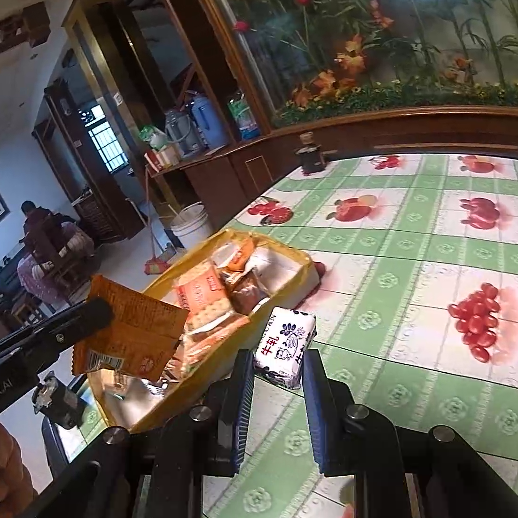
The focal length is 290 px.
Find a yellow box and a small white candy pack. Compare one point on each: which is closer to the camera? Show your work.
Yellow box: at (215, 358), depth ≈ 26.8 cm
Small white candy pack: at (287, 346), depth ≈ 12.0 cm
Depths: 12.0 < 26.8
Closer to the camera: small white candy pack
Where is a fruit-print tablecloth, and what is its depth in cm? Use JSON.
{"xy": [431, 288], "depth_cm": 26.9}
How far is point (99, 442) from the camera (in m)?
0.060
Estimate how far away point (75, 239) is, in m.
2.677
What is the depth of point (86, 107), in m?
3.547
